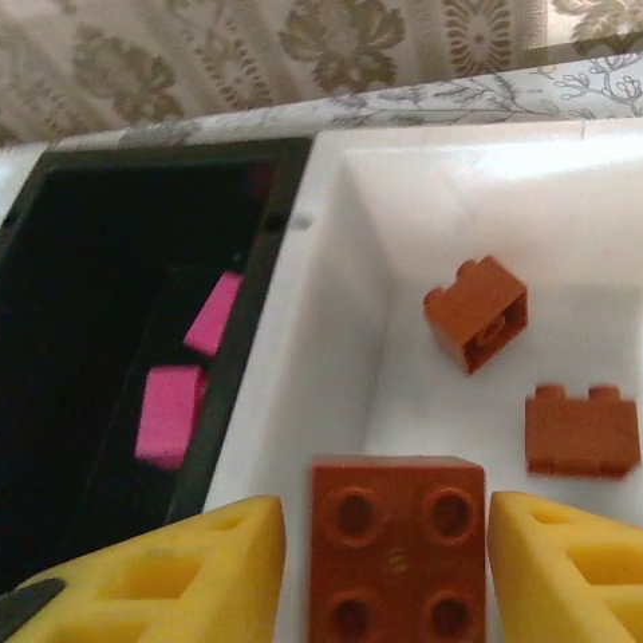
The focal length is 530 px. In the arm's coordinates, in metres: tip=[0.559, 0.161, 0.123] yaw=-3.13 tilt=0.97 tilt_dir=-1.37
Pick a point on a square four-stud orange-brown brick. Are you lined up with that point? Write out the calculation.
Square four-stud orange-brown brick: at (397, 543)
Spot straight below the gripper: (386, 520)
Error right in the image: about 0.004 m
Error up in the image: about -0.005 m
Image right, in the arm's axes = (cos(yaw), sin(yaw)) = (cos(-3.13), sin(-3.13)) = (-1.000, -0.012)
Image up, in the arm's axes = (-sin(yaw), cos(yaw)) = (0.012, -1.000)
Move = error right * image right + error up * image up = 0.004 * (-1.000, -0.012) + (-0.005) * (0.012, -1.000) = (-0.004, 0.005) m
Target = tip + move = (0.559, 0.161) + (-0.004, 0.005) = (0.555, 0.166) m
Length of the move = sqrt((-0.004)^2 + 0.005^2) = 0.006 m
Lined up (within 0.02 m)? 0.006 < 0.02, so yes
